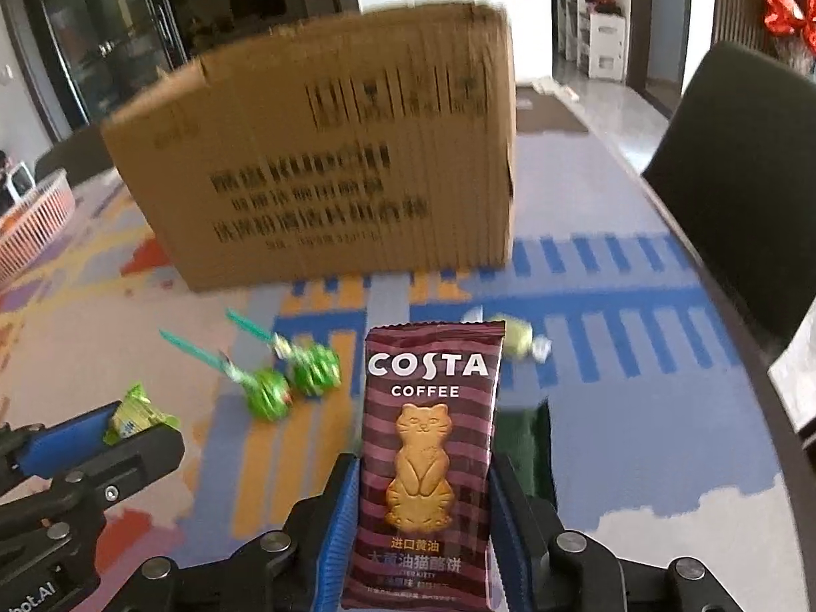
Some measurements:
Q: If someone assumed the cardboard box at pixel x=340, y=143 was exactly as large as the maroon Costa Coffee biscuit packet at pixel x=429, y=374, would they overestimate or underestimate the size of the cardboard box at pixel x=340, y=143?
A: underestimate
Q: Would making a life-size cutout of the cardboard box at pixel x=340, y=143 as large as the maroon Costa Coffee biscuit packet at pixel x=429, y=374 really is require scaling it down?
A: yes
